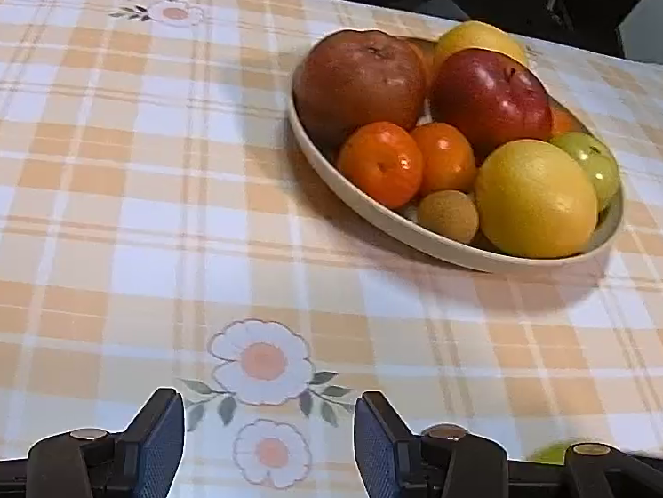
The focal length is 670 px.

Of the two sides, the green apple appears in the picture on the right.
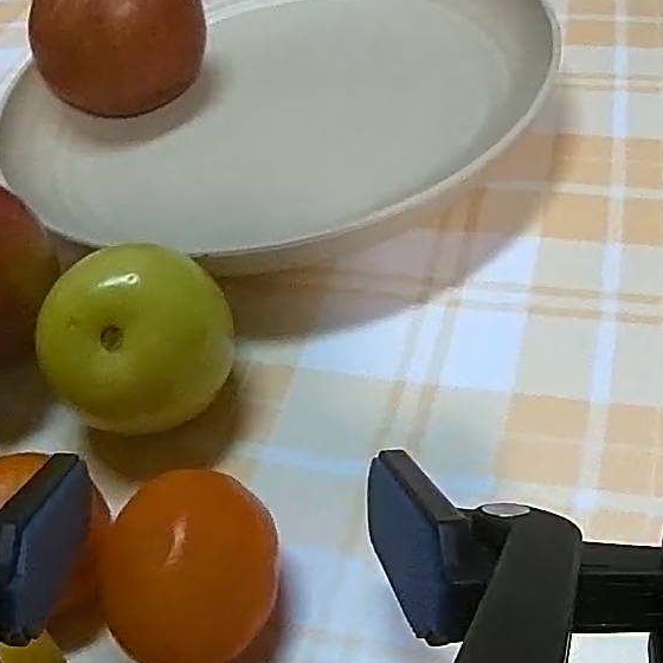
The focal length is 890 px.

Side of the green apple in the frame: left.
